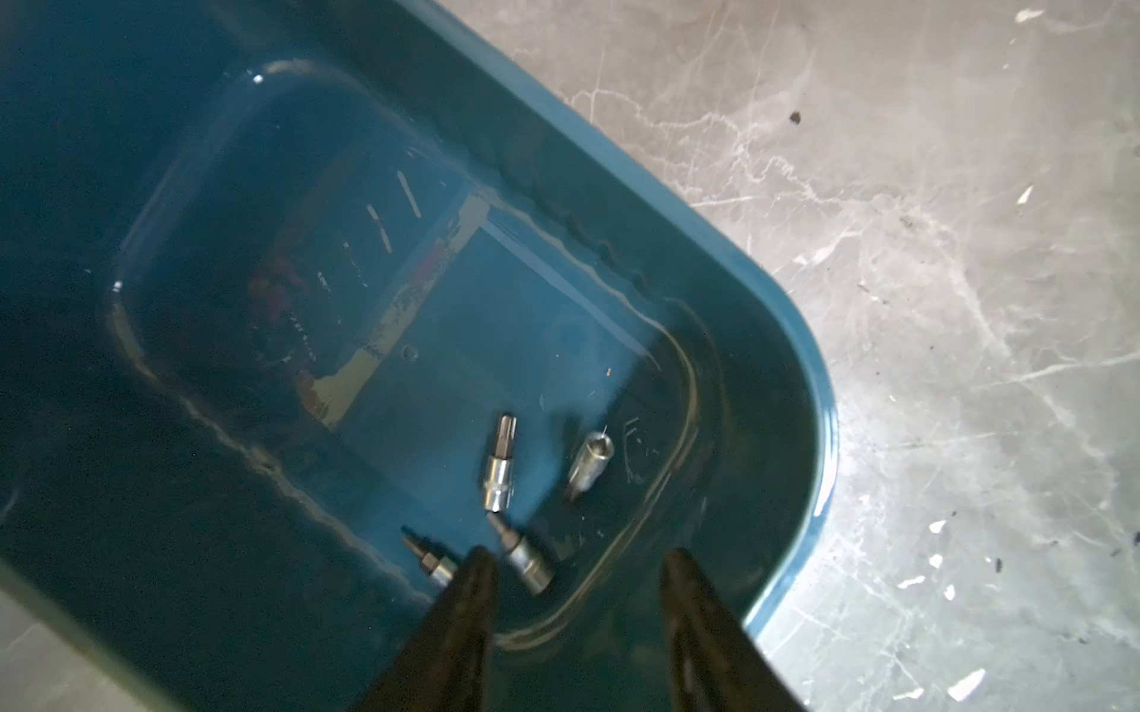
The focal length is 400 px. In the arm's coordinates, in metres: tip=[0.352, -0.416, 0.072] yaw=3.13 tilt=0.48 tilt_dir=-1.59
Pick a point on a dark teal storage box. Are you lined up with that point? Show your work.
Dark teal storage box: pixel (334, 250)
Going straight down, the gripper lands at: (572, 483)
Offset right in the image ≈ -0.094 m
Offset up in the image ≈ 0.086 m
Image right, in the arm's axes = (cos(yaw), sin(yaw)) = (cos(3.13), sin(3.13)) = (-1.000, 0.012)
Image up, in the arm's axes = (-sin(yaw), cos(yaw)) = (-0.012, -1.000)
Move = offset right × image right + offset up × image up = -0.094 × (-1.000, 0.012) + 0.086 × (-0.012, -1.000) = (0.093, -0.087) m
Goal = tip + move = (0.352, -0.416) + (0.093, -0.087) = (0.445, -0.503) m
Distance to move = √(0.093² + (-0.087)²) = 0.127 m
Lined up (within 0.02 m)? 0.127 ≥ 0.02, so no
